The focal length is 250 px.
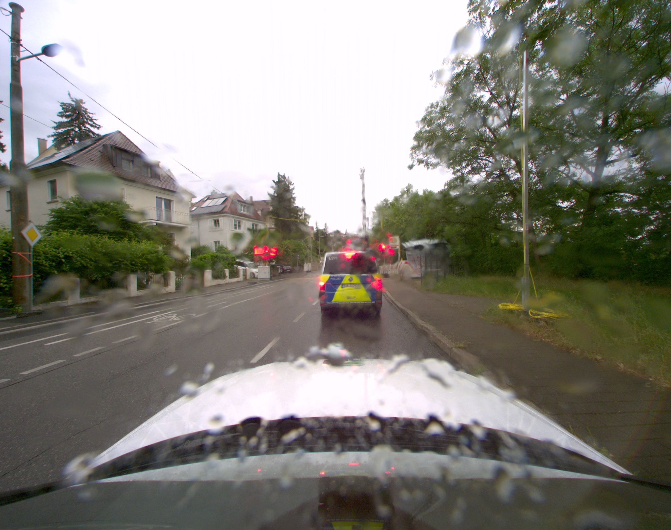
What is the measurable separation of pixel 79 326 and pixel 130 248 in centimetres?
685

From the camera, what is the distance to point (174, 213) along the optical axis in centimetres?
2217

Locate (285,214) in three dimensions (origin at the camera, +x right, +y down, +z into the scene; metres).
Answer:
(-9.94, -8.78, 45.34)

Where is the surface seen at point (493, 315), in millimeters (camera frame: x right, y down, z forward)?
(3371, 1116, 5506)

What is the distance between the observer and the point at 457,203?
13.0 m

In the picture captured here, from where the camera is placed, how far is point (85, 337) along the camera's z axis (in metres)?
5.40

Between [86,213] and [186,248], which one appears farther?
[186,248]

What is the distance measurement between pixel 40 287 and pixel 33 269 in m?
1.17

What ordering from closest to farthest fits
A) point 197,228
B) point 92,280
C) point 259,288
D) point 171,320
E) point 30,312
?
point 171,320 → point 30,312 → point 92,280 → point 259,288 → point 197,228

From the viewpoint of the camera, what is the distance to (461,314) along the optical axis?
6520 millimetres

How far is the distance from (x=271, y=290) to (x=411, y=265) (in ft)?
34.2

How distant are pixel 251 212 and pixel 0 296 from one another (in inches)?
1304

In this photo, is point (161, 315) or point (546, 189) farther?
point (546, 189)

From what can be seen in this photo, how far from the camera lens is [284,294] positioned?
13.3 metres

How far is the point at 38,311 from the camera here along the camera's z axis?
301 inches

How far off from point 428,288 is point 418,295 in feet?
7.08

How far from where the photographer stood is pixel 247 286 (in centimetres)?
1790

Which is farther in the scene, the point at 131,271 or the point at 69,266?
the point at 131,271

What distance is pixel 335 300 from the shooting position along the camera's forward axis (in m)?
7.12

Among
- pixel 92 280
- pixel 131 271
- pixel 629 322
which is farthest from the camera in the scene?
pixel 131 271

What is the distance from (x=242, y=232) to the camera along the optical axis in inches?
1467

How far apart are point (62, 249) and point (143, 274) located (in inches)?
175

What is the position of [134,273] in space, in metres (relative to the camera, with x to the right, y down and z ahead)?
(-10.35, 0.49, 12.63)
